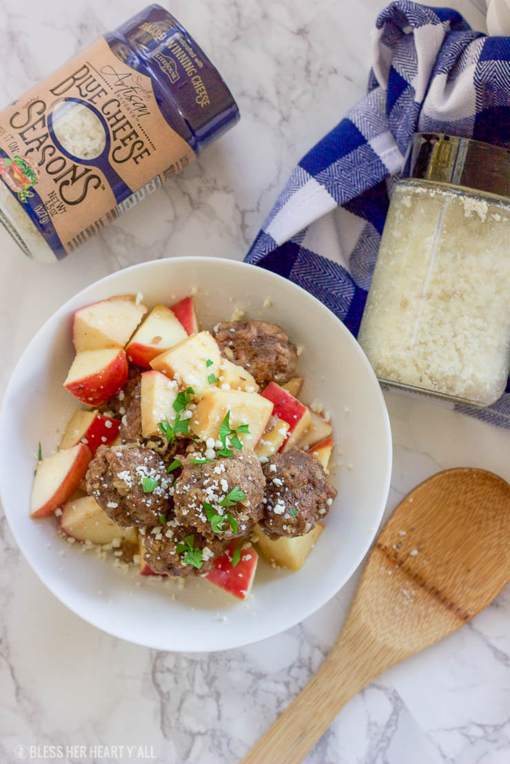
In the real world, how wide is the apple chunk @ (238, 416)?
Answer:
Around 0.037 m, I'd say.
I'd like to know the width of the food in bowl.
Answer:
Just about 0.141 m.
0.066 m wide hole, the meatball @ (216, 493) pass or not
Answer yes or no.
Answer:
Yes
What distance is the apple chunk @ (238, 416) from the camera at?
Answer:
About 0.425 m from the camera.
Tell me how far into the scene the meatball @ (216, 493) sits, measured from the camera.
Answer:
Estimated at 0.397 m.
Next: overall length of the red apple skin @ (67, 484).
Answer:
Roughly 0.041 m at its longest.
